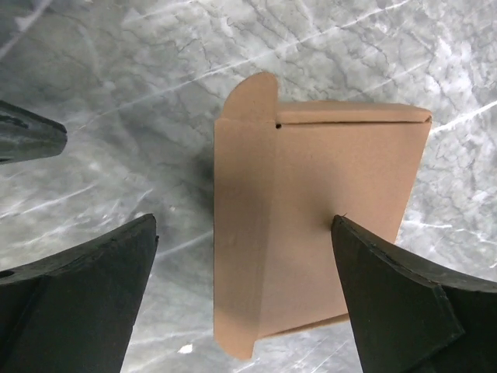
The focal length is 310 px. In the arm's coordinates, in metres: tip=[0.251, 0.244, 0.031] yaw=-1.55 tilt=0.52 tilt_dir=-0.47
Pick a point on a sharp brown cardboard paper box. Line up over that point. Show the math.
Sharp brown cardboard paper box: pixel (297, 163)
Going straight down, the gripper lands at: (243, 222)
Gap right in the picture ≈ 0.022 m
Gap up in the picture ≈ 0.033 m
Picture right, in the arm's axes = (cos(yaw), sin(yaw)) = (cos(-1.55), sin(-1.55)) = (0.021, -1.000)
Picture up, in the arm's axes = (-sin(yaw), cos(yaw)) = (1.000, 0.021)
Move = gap right × picture right + gap up × picture up = 0.022 × (0.021, -1.000) + 0.033 × (1.000, 0.021) = (0.033, -0.021) m
Target = tip + move = (0.251, 0.244) + (0.033, -0.021) = (0.284, 0.223) m
Length of the move = √(0.033² + (-0.021)²) = 0.039 m
Lined up before the move (within 0.02 m)? 0.039 ≥ 0.02, so no
